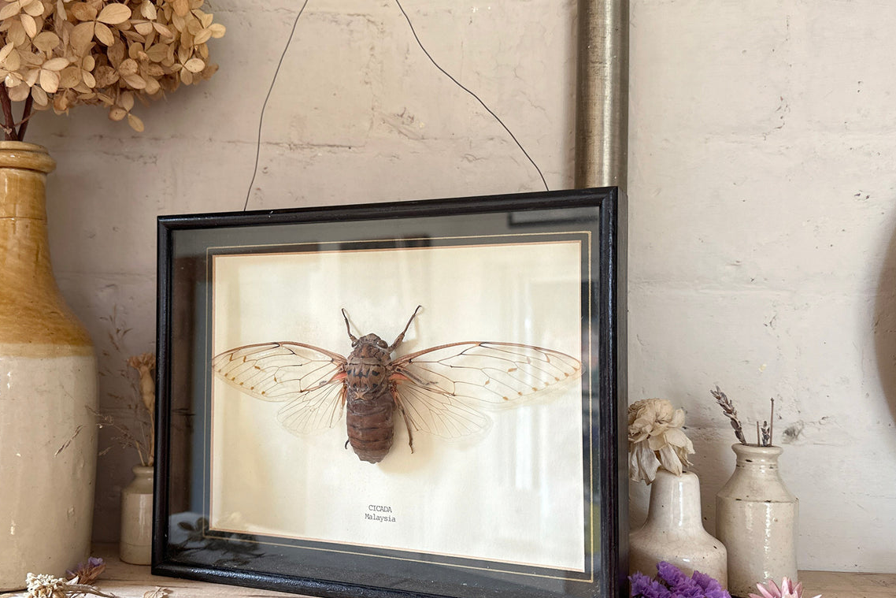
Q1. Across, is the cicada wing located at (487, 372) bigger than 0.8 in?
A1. yes

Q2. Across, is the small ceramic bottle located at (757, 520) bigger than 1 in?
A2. yes

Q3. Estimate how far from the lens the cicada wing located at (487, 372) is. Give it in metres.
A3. 0.478 m

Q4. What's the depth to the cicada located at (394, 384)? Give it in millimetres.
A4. 497 mm

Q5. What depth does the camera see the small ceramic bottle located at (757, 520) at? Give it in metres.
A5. 0.501 m

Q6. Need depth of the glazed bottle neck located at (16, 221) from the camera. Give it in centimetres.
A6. 52.6 cm

